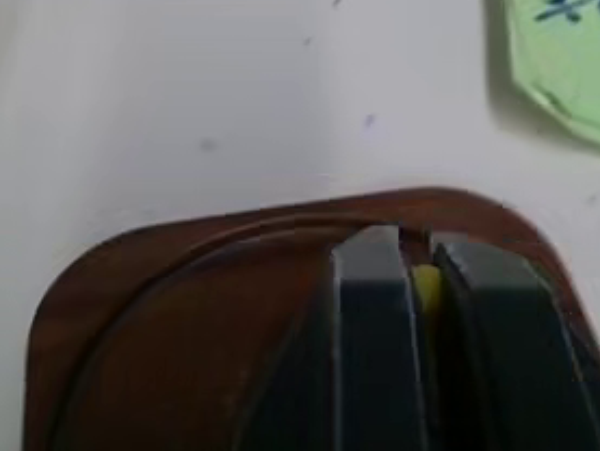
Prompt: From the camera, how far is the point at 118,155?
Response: The point at 118,155 sits about 18.2 centimetres away.

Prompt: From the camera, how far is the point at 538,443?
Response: Close to 6.3 centimetres.

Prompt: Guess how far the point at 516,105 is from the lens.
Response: Roughly 18.8 centimetres.

